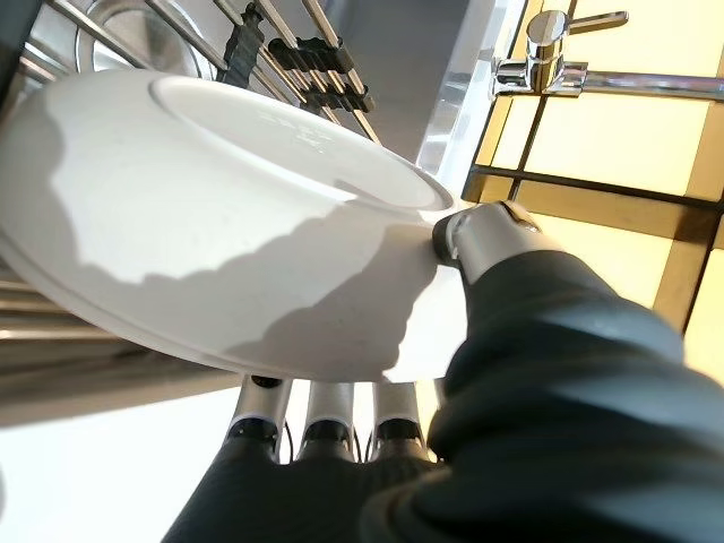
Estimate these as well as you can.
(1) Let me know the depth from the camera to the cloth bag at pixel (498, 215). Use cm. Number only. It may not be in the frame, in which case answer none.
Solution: none
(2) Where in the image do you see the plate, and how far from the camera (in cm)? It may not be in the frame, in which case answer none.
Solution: (204, 227), 8.9 cm
